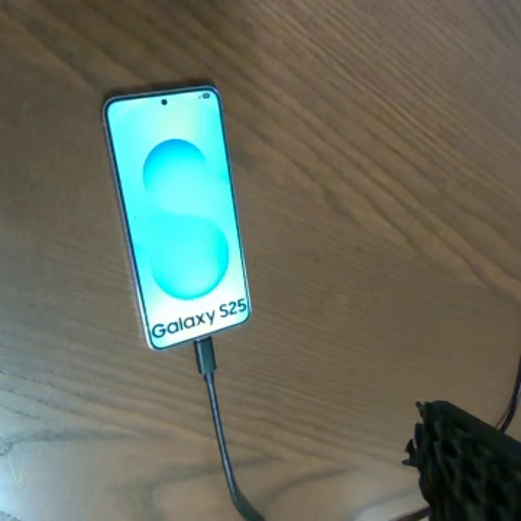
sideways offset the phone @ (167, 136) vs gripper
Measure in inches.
0.7 inches to the left.
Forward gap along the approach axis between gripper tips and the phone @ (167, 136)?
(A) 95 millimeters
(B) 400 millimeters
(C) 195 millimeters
(C)
